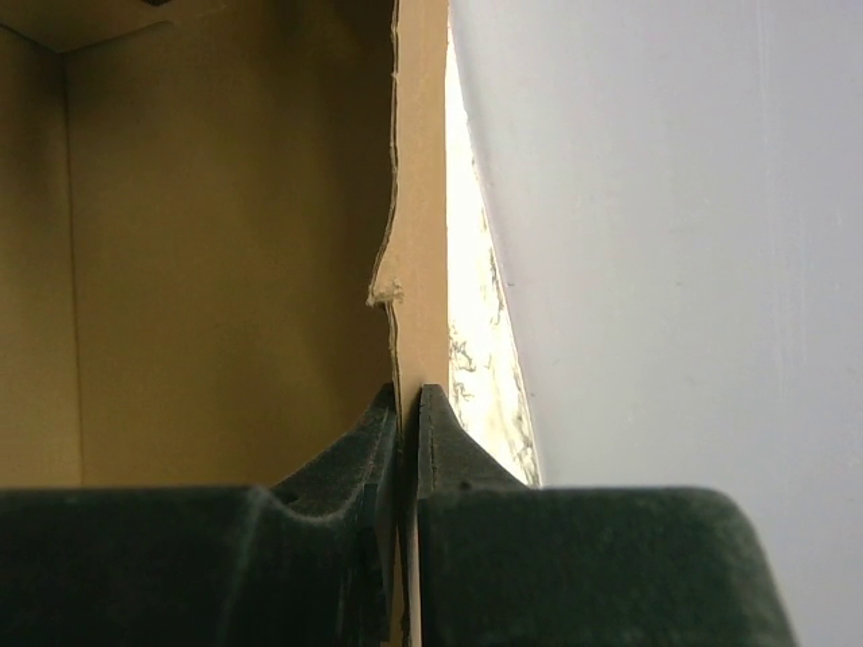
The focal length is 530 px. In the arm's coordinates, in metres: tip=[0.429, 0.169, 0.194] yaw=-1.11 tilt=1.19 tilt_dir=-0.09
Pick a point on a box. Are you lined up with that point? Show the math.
Box: pixel (202, 151)
Where the gripper would land if lowered vertically: (227, 386)
Error right in the picture ≈ -0.007 m
Error up in the picture ≈ 0.095 m
Picture right, in the arm's axes = (cos(yaw), sin(yaw)) = (cos(-1.11), sin(-1.11)) = (0.445, -0.896)
Picture up, in the arm's axes = (-sin(yaw), cos(yaw)) = (0.896, 0.445)
Move = error right × picture right + error up × picture up = -0.007 × (0.445, -0.896) + 0.095 × (0.896, 0.445) = (0.082, 0.049) m
Target = tip + move = (0.429, 0.169) + (0.082, 0.049) = (0.511, 0.218) m
Distance to move = √(0.082² + 0.049²) = 0.096 m
Lined up (within 0.02 m)? 0.096 ≥ 0.02, so no
